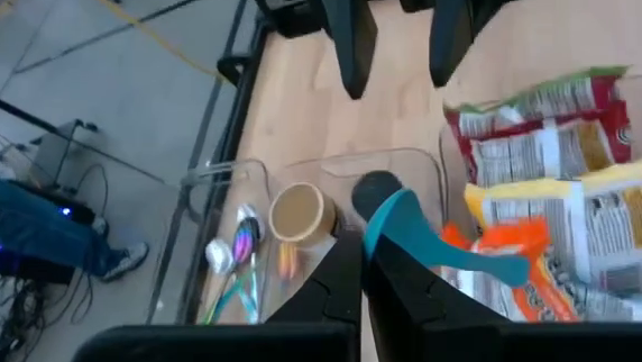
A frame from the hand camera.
Q1. The spot at pixel (43, 187) is how far from the camera?
A1. Approx. 96.5 inches.

Q2. Between the teal plastic utensil at (394, 219) and the spot at pixel (116, 218), which is at greater depth?
A2. The spot at pixel (116, 218).

Q3. Next, the distance between the teal plastic utensil at (394, 219) and the spot at pixel (43, 187).
A3. Approx. 118.8 inches.

